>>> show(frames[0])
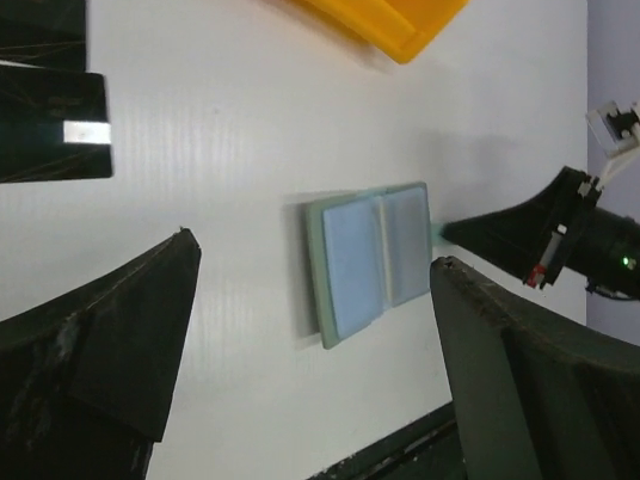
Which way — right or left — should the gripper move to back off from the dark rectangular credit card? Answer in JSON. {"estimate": "right"}
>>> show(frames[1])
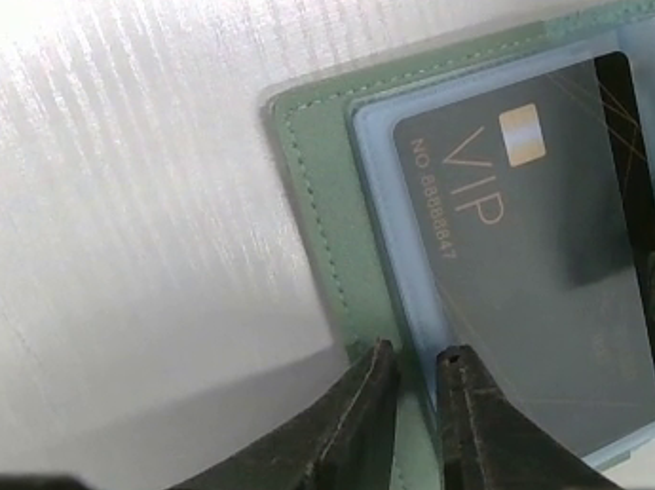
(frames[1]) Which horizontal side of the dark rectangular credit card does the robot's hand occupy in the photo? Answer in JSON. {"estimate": "left"}
